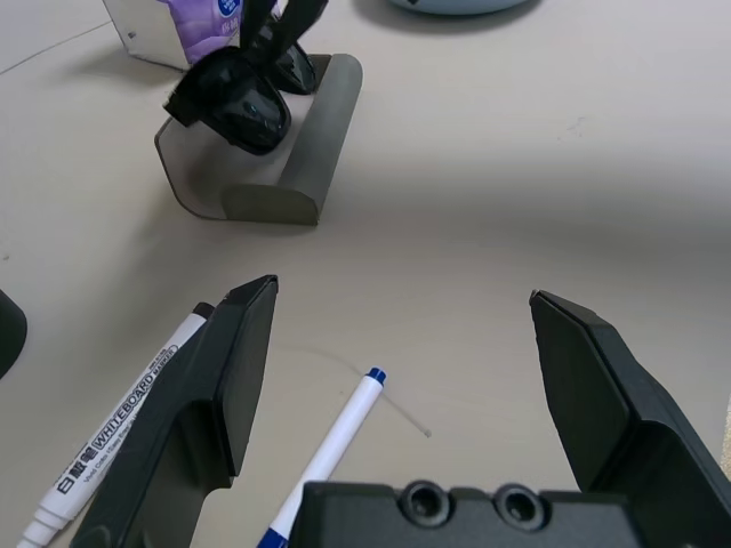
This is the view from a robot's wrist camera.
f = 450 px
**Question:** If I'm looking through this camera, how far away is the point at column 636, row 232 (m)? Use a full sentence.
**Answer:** Measured from the camera, the point at column 636, row 232 is 0.252 metres away.

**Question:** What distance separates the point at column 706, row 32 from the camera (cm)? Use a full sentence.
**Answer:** The distance between the lens and the point at column 706, row 32 is 38.0 centimetres.

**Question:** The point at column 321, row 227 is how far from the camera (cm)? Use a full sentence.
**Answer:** The point at column 321, row 227 lies at roughly 27.0 centimetres from the camera.

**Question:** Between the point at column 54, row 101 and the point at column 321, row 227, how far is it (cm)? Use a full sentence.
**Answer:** In the real scene, the point at column 321, row 227 and the point at column 54, row 101 are separated by 29.3 centimetres, point to point.

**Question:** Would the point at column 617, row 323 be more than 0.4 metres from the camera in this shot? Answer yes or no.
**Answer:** No

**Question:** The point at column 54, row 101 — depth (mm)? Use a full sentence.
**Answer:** The distance from the camera to the point at column 54, row 101 is 383 millimetres.

